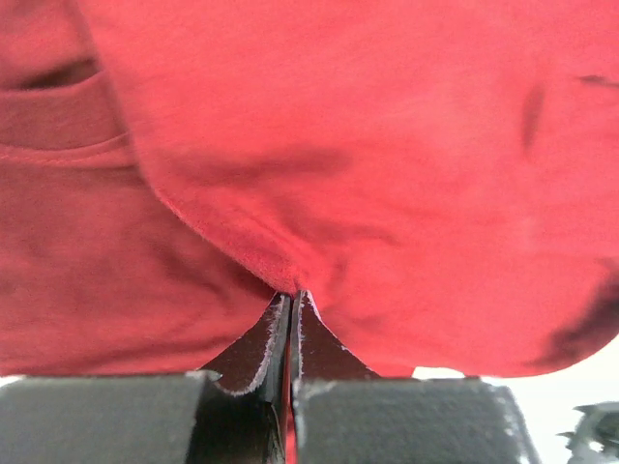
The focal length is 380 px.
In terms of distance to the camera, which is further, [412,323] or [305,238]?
[412,323]

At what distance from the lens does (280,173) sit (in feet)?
0.527

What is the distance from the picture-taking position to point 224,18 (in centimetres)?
13.6

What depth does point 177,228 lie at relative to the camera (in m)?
0.158

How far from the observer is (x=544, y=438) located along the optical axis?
0.328 meters

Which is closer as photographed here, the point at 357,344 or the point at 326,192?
the point at 326,192

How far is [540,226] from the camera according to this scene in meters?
0.218

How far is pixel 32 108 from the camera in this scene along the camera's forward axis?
12.7 cm

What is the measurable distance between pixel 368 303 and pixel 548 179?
0.124m

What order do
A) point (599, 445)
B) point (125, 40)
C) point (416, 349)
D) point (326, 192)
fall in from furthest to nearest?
point (599, 445), point (416, 349), point (326, 192), point (125, 40)

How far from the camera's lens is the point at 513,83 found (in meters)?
0.185

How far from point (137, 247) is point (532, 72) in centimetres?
20.4

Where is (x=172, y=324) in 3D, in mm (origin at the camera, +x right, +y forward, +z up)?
(-64, 169, -40)

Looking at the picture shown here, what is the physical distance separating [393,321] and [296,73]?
5.40 inches

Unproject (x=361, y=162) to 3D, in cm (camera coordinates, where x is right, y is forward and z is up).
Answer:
(2.0, 16.8, 3.2)

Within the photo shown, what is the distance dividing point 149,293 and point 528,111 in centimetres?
20.5

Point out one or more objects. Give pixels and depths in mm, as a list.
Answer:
- maroon cloth (387, 164): 172 mm

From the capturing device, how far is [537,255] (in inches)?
8.94
